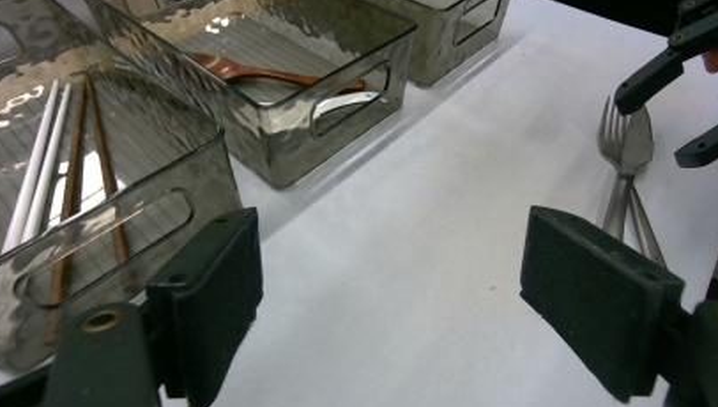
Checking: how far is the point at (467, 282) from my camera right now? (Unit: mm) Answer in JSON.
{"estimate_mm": 244}
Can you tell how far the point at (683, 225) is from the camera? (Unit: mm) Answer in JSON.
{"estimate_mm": 280}
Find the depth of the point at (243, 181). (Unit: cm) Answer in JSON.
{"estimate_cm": 28.9}
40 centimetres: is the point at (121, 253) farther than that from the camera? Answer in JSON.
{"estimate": false}
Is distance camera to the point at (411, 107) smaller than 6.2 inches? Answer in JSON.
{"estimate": false}
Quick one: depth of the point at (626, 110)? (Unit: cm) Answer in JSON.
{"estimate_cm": 25.2}
